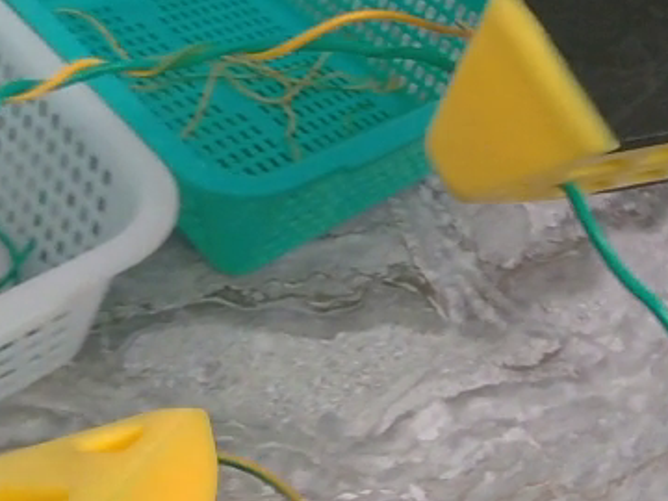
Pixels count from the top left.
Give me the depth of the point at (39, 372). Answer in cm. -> 33.6 centimetres.
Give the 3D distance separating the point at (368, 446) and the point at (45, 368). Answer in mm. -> 145 millimetres.
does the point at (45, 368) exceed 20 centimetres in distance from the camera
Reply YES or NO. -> YES.
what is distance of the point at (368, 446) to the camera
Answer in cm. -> 34.9 centimetres.
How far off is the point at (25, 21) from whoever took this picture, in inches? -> 13.9 inches.
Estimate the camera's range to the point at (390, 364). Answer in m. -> 0.380 metres.
